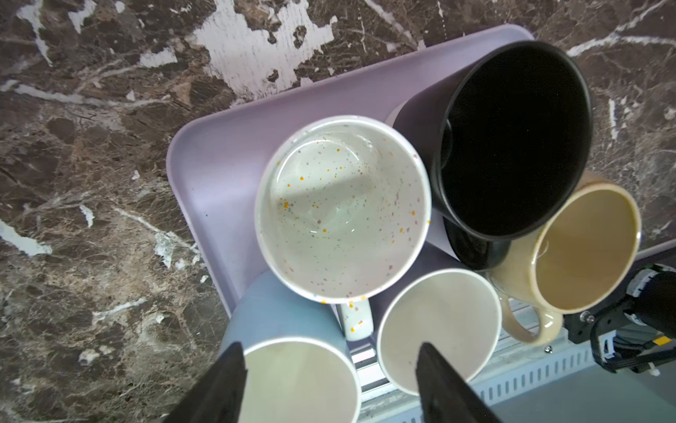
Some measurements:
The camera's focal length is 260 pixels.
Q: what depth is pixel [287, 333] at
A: Around 0.130 m.
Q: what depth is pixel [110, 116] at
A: Around 0.178 m.
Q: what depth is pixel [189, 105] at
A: Around 0.187 m.
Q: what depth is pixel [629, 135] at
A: Around 0.275 m.
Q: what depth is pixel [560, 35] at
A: Around 0.234 m.
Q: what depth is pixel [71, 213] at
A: Around 0.186 m.
